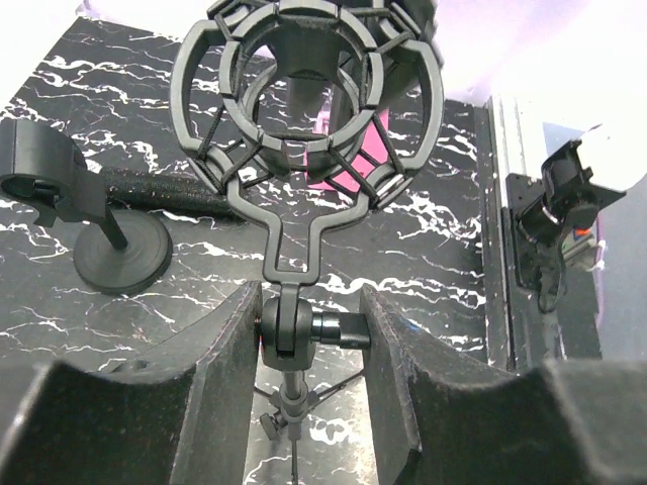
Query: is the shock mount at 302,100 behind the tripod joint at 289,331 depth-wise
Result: yep
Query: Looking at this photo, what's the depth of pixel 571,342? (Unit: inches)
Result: around 20.0 in
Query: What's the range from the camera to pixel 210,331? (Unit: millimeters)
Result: around 90 mm
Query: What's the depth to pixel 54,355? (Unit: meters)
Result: around 0.413 m
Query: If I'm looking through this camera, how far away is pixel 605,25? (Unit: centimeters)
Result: around 60.3 cm
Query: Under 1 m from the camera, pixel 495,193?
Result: yep
